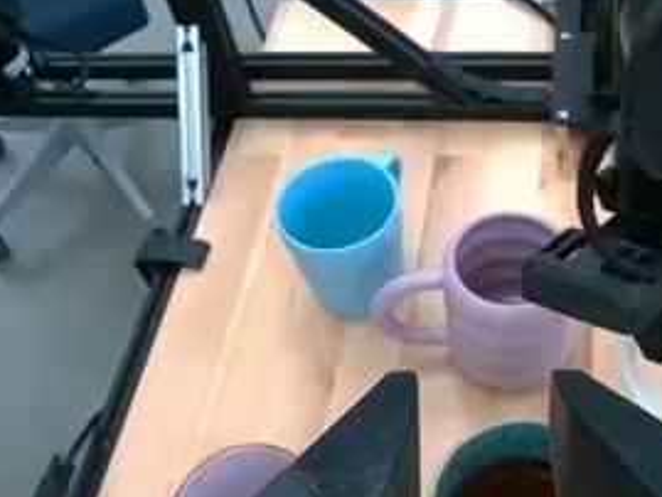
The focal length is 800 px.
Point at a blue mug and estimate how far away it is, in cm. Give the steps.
Pixel: (338, 205)
Edges: (337, 159), (341, 317)
Apparent span = sqrt((341 - 337)^2 + (317 - 159)^2) = 158 px
Actual span ≈ 11.6 cm
Depth = focal length * actual span / apparent span = 800 * 11.6 / 158 = 58.7 cm
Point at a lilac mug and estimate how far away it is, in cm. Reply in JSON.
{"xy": [503, 335], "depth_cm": 50.1}
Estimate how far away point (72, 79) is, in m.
0.817
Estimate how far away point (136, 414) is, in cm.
58.3
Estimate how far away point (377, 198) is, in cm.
58.9
